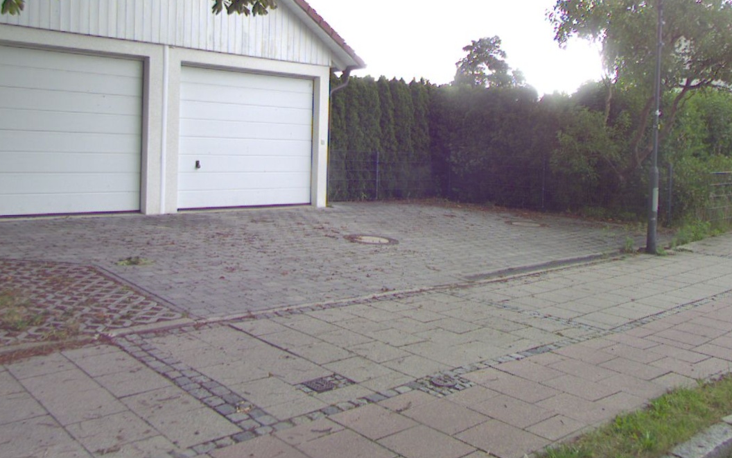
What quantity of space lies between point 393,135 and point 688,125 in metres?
6.09

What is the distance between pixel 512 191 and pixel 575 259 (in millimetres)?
6324

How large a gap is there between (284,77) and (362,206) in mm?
2723

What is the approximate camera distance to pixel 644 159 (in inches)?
554

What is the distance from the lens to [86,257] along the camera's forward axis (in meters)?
6.84

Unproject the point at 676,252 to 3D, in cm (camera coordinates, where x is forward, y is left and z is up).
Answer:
(1022, -439, -30)

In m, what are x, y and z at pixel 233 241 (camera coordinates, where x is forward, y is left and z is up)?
(8.33, 1.61, -0.15)

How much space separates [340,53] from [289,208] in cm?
296

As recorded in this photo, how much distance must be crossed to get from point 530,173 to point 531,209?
2.85 feet

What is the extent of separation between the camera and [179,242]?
26.5 feet

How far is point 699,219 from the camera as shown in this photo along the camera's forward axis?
39.1ft

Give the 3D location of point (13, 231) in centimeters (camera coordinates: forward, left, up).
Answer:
(789, 417, -4)

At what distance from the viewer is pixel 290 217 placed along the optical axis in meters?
10.7

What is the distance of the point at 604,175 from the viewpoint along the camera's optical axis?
48.1ft

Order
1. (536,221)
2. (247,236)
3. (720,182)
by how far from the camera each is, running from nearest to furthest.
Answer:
(247,236) < (536,221) < (720,182)

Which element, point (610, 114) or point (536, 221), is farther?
point (610, 114)

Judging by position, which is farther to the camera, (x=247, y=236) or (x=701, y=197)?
(x=701, y=197)

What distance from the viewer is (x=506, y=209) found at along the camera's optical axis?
14321 millimetres

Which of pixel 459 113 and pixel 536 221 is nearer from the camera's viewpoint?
pixel 536 221

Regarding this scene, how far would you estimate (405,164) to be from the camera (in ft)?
52.6

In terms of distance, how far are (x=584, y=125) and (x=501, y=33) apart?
4377 cm

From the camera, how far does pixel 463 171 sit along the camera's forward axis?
53.1 feet

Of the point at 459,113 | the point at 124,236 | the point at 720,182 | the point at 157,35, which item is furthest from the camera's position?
the point at 459,113
